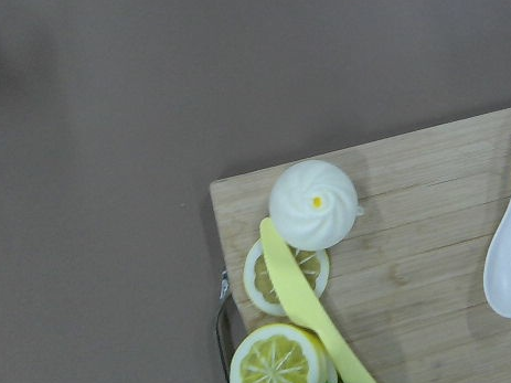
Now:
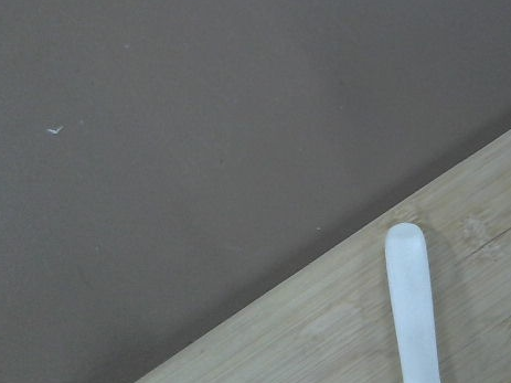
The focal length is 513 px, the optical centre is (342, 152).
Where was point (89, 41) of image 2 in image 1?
out of view
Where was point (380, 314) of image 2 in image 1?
[505, 154]
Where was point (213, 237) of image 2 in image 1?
[417, 86]
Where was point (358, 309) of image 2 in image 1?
[494, 147]
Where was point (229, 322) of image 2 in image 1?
[420, 130]
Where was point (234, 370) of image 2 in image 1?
[416, 155]
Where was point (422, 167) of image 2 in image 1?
out of view
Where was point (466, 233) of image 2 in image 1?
out of view
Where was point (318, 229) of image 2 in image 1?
[477, 102]
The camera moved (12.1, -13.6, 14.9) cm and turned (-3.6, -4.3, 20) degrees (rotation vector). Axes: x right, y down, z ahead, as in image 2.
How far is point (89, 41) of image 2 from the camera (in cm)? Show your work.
Same point in image 1: out of view, so can't triangulate
Depth by eye: about 24.6 cm
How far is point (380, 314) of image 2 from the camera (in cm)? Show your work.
Same point in image 1: (505, 154)
Lens distortion: small
With the camera's turn undone = (505, 154) rotated by (3.6, 4.3, -20) degrees = (534, 57)
Shift in y = 57 - 314 = -257 px
Pixels from centre = 57 - 152 = -95 px
Depth = (focal length * move down - pixels from centre * move ahead) / shift = (513 * (-13.6) - (-95) * 14.9) / (-257) = (-6976.8 - (-1415.5)) / (-257) = -5561.3 / (-257) = 21.6 cm
